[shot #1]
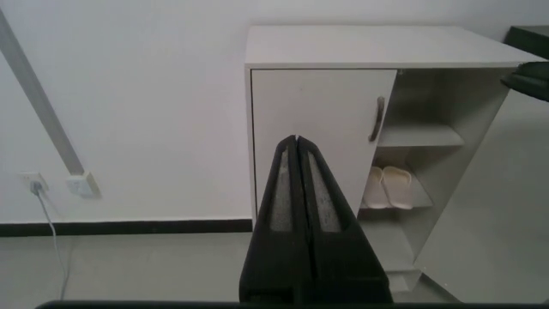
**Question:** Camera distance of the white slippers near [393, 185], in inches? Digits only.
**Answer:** 31.0

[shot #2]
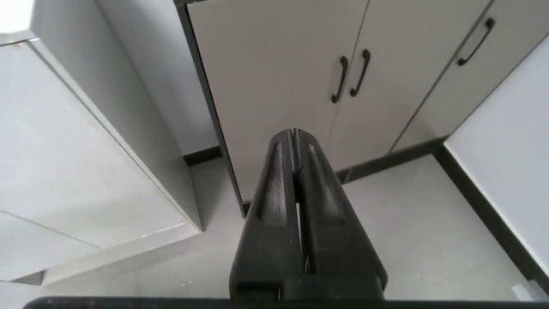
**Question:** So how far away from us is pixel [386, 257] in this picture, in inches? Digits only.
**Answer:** 51.6

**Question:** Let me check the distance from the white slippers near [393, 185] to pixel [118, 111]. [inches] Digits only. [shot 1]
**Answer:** 30.8

